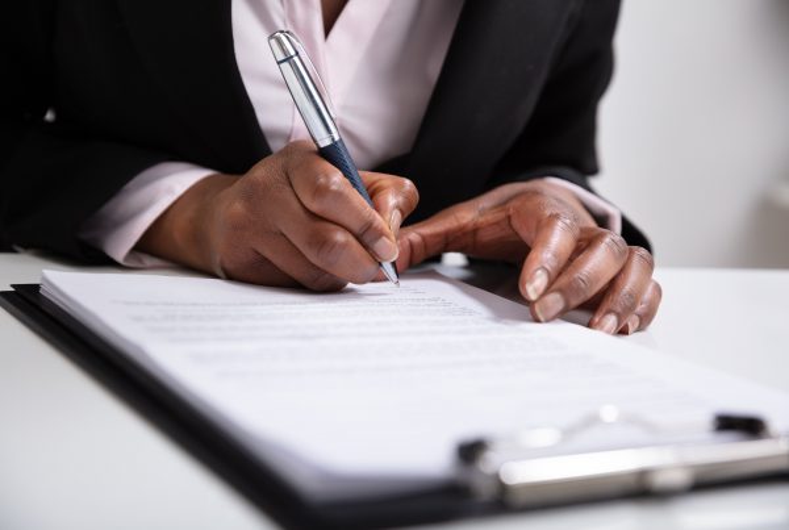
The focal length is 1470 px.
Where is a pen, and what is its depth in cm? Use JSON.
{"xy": [318, 115], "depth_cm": 67.6}
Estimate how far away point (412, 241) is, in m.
0.788
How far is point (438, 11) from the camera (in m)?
0.908
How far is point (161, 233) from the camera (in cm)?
80.5
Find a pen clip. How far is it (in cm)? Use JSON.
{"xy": [313, 72], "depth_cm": 68.3}
